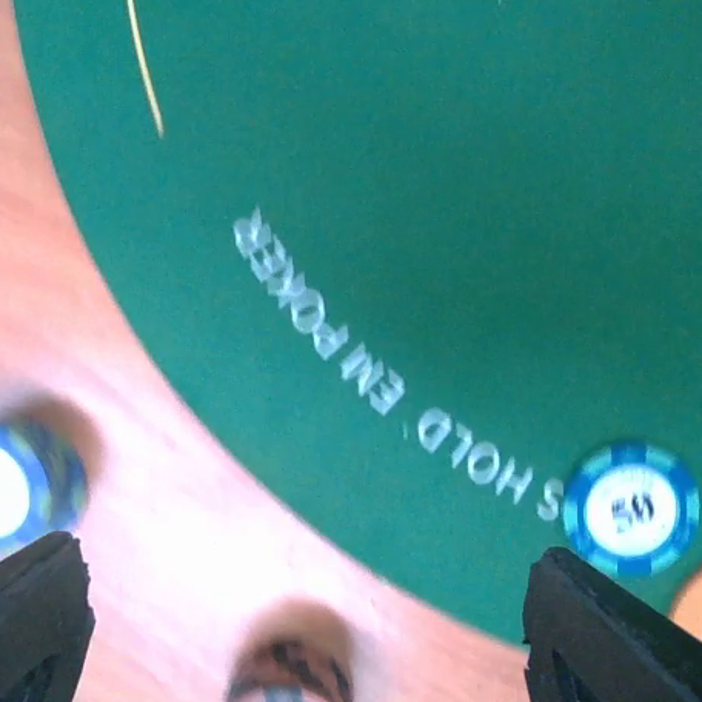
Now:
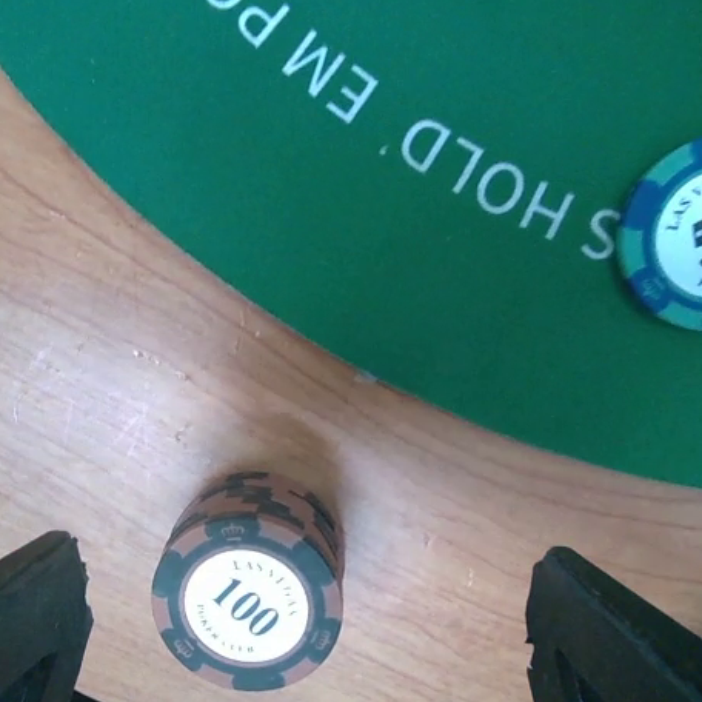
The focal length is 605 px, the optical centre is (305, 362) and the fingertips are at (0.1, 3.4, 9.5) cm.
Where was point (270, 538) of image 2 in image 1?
out of view
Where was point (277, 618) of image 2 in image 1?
out of view
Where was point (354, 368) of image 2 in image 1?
[370, 571]
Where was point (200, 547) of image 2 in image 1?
out of view
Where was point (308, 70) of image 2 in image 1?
[358, 378]
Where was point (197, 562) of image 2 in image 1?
out of view
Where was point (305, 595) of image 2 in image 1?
out of view
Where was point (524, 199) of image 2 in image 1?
[499, 475]
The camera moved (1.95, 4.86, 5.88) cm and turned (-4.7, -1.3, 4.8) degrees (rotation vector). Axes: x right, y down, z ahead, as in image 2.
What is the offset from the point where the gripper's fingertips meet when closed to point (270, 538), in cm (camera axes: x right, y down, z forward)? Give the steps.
Same point in image 1: out of view, so can't triangulate
Depth by eye ≈ 12.0 cm
Right of the camera = (x - centre x) * depth / focal length = (270 - 305) * 12.0 / 605 = -0.7 cm
Down from the camera = (y - centre y) * depth / focal length = (538 - 362) * 12.0 / 605 = 3.5 cm
From the fingertips = (right, down, depth) - fingertips = (-0.7, 3.5, 12.0) - (0.1, 3.4, 9.5) = (-0.8, 0.1, 2.5) cm
Would closing now pinch that exact spot? no
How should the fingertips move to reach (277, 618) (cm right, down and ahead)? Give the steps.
Same point in image 1: out of view, so can't triangulate
Depth by eye ≈ 12.3 cm
Right of the camera = (x - centre x) * depth / focal length = (277 - 305) * 12.3 / 605 = -0.6 cm
Down from the camera = (y - centre y) * depth / focal length = (618 - 362) * 12.3 / 605 = 5.2 cm
From the fingertips = (right, down, depth) - fingertips = (-0.6, 5.2, 12.3) - (0.1, 3.4, 9.5) = (-0.7, 1.8, 2.8) cm
Would closing now pinch that exact spot? no
